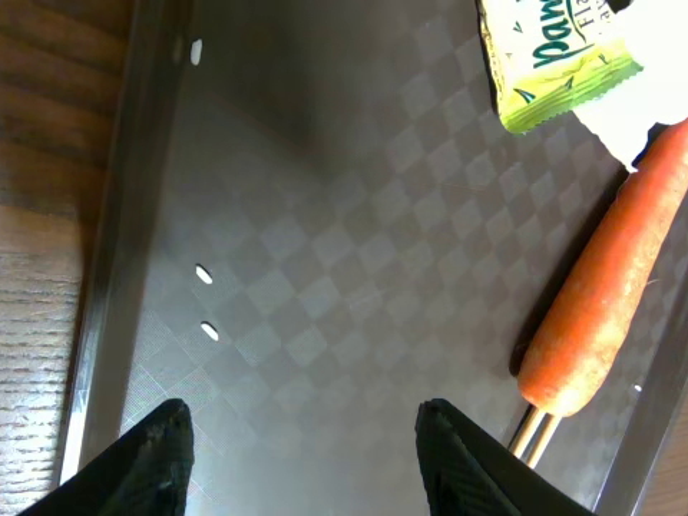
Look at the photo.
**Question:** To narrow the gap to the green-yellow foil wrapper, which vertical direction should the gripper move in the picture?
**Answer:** up

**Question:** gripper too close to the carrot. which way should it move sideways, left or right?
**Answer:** left

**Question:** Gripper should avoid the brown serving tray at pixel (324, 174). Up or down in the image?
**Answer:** down

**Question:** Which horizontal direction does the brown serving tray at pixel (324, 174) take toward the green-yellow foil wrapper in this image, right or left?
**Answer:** right

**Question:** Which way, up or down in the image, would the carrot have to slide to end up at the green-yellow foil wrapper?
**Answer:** up

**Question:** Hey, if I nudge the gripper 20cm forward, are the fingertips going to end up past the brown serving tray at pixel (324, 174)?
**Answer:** Yes

